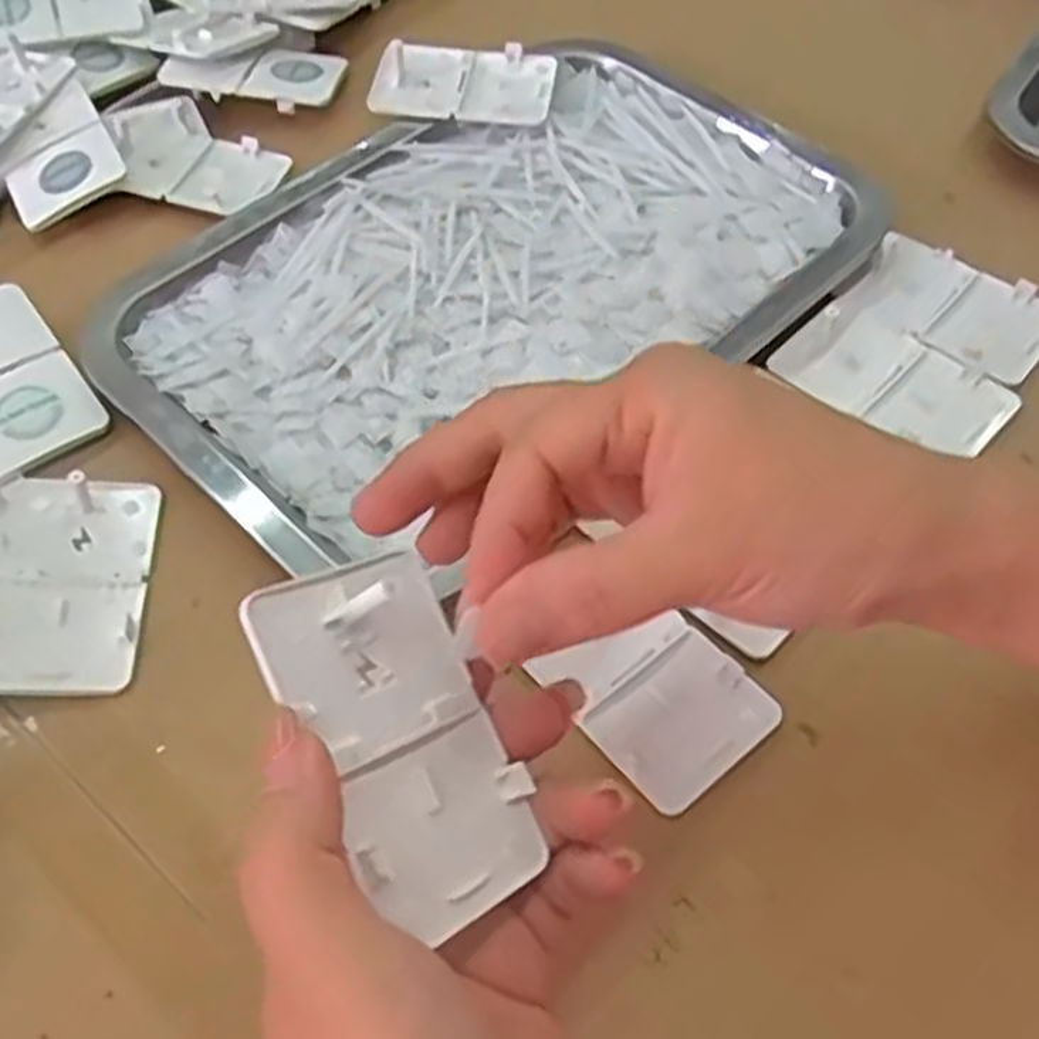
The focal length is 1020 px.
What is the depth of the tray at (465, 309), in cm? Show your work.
Endpoints: (171, 462), (790, 132)
Physical size ~ 29.7 cm
Size in pixels = sqrt((790 - 171)**2 + (462 - 132)**2) = 701 px
Depth = focal length * physical size / size in pixels = 1020 * 29.7 / 701 = 43.2 cm
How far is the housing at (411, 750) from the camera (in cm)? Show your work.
Endpoints: (325, 571), (483, 916)
Physical size ~ 8.8 cm
Size in pixels = sqrt((483 - 325)**2 + (916 - 571)**2) = 379 px
Depth = focal length * physical size / size in pixels = 1020 * 8.8 / 379 = 23.7 cm
